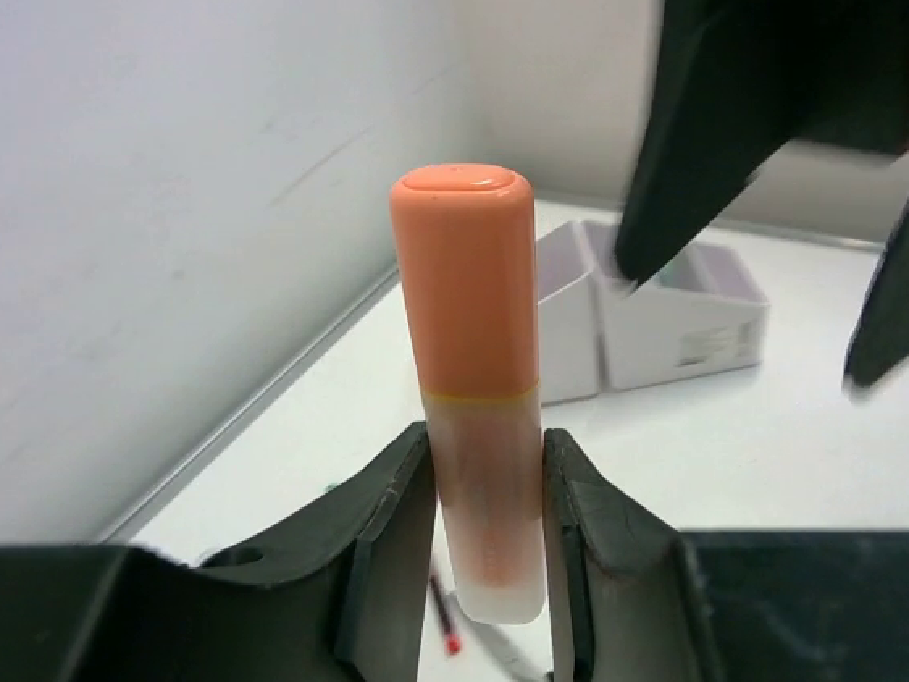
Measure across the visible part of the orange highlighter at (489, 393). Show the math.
True size ≈ 2.2 cm
Edge pixels: (421, 396), (537, 392)
Size in the image = √((537 - 421)² + (396 - 392)²) = 116 px
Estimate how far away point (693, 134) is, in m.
0.166
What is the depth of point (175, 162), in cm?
58.3
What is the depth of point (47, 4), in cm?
47.7
